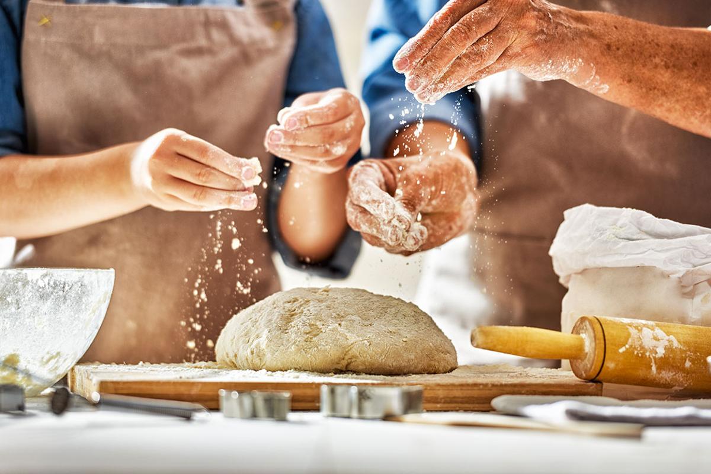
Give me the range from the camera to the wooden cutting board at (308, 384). The wooden cutting board at (308, 384) sits about 101.3 centimeters away.
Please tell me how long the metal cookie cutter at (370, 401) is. It's about 7.9 centimeters long.
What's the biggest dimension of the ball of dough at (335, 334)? I'd say 21.9 centimeters.
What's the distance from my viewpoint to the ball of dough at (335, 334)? Estimated at 110.3 centimeters.
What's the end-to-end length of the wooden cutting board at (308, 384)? It's 46.7 centimeters long.
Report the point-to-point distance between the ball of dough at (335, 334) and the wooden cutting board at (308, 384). ~9.9 centimeters
